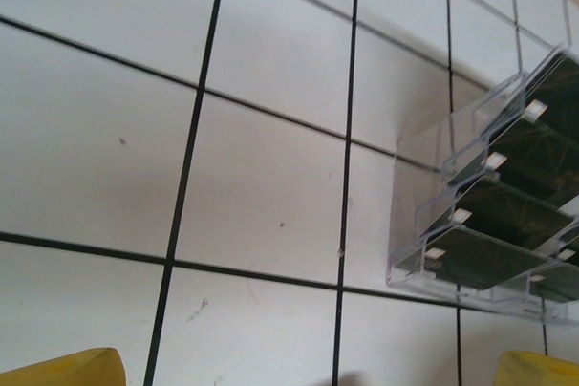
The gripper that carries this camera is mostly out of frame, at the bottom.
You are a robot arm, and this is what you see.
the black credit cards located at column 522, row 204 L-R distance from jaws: Right 12.4 cm
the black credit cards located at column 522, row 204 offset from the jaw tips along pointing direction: 13.4 cm
